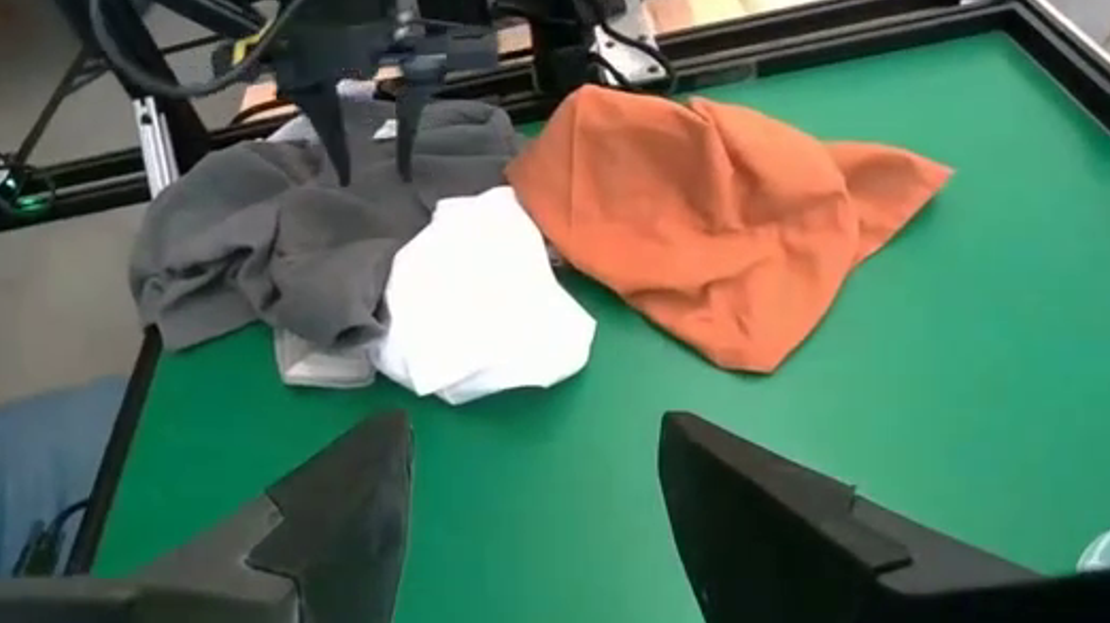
Horizontal move in the image needed to bring the cloth located at (490, 332) to the rust orange towel located at (715, 211): right.
The cloth located at (490, 332), when compared with the dark grey towel located at (266, 243) in the photo, sits on the right.
the on-screen vertical direction for getting the rust orange towel located at (715, 211) to the cloth located at (490, 332) is down
